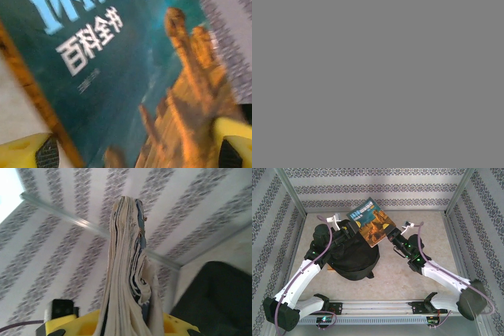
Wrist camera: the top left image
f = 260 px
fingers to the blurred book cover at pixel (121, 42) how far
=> approximately 50 mm
